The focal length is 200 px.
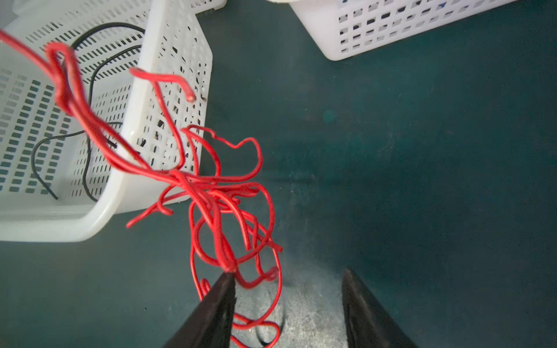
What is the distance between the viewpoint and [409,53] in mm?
185

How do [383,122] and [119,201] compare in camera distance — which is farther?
[383,122]

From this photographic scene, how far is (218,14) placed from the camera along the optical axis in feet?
0.98

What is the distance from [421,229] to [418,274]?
0.100 ft

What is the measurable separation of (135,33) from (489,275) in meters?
0.44

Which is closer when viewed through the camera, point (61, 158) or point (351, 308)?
point (351, 308)

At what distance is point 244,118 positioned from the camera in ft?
0.76

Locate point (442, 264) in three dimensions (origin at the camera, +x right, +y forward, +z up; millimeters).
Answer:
(111, 140, -65)

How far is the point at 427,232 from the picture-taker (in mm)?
148

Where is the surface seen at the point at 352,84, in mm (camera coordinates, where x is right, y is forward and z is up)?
(65, 197, 79)

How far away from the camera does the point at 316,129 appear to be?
199 mm

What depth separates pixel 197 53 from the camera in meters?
0.23

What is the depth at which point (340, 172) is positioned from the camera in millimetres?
181

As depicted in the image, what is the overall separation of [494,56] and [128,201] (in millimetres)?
312

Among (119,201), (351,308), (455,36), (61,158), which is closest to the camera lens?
(351,308)

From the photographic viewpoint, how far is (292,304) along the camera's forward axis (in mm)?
167

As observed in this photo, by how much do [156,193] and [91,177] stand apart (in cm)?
22.0
